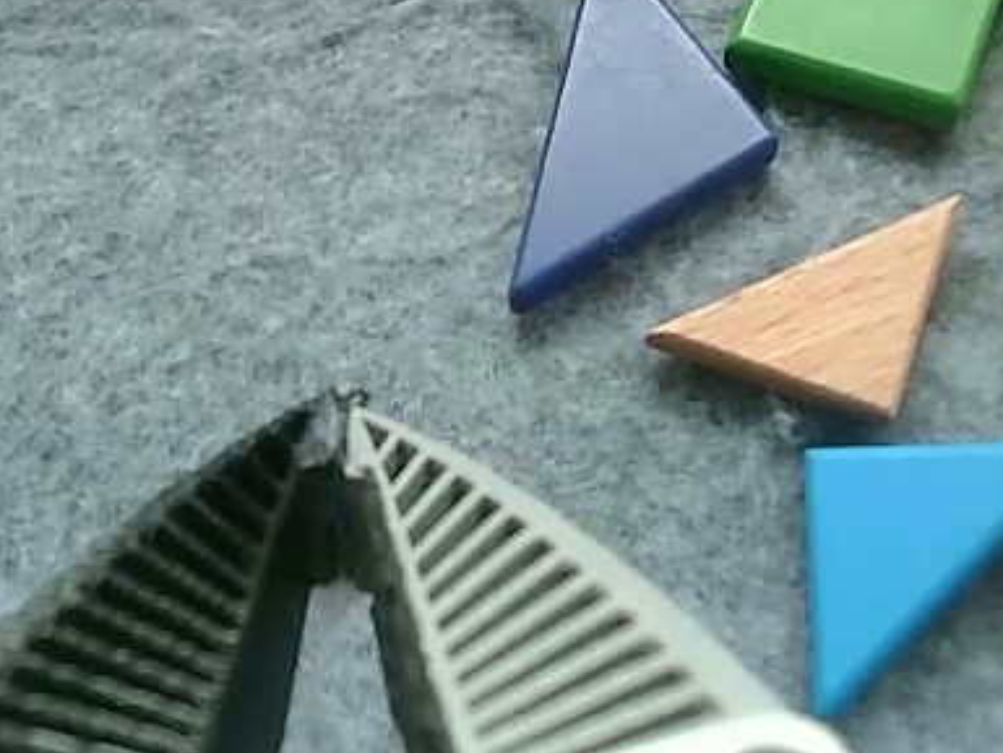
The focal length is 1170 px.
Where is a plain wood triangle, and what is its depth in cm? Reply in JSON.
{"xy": [829, 332], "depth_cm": 15.9}
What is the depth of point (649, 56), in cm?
18.0
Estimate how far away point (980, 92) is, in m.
0.177
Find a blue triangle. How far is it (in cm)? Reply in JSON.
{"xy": [655, 131], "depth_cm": 17.5}
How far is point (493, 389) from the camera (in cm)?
17.5
